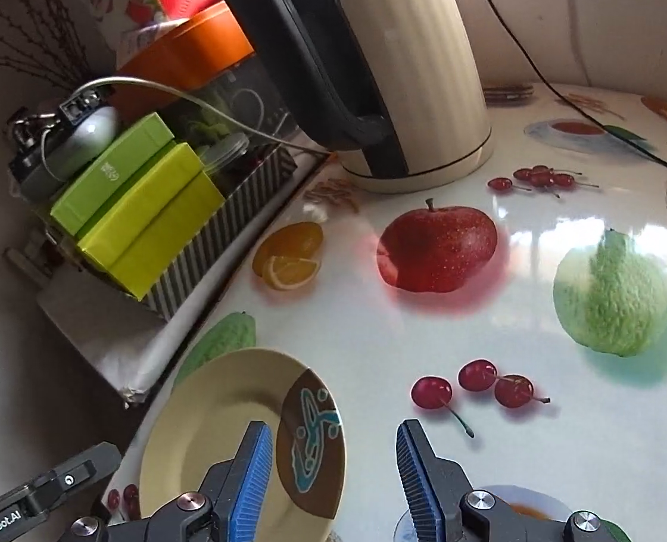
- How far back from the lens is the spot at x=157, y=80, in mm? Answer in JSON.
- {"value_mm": 353}
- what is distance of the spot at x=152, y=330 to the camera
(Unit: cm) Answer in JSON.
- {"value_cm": 32.4}
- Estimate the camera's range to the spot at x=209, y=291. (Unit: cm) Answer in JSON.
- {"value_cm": 34.3}
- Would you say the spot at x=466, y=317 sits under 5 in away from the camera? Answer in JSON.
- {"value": false}
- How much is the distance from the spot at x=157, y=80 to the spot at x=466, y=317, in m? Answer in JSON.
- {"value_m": 0.409}
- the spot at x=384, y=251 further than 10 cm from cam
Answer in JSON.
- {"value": true}
